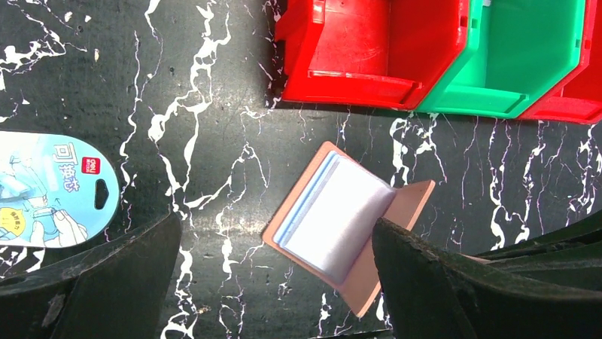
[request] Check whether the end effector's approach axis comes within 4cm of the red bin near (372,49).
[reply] no
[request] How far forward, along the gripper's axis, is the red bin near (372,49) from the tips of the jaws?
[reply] The approach-axis offset between the TCP and the red bin near (372,49) is 19.8cm.
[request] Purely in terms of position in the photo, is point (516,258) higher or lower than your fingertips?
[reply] In the photo, point (516,258) appears lower than the fingertips.
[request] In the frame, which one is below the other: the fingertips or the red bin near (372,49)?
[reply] The fingertips appear below the red bin near (372,49) in the frame.
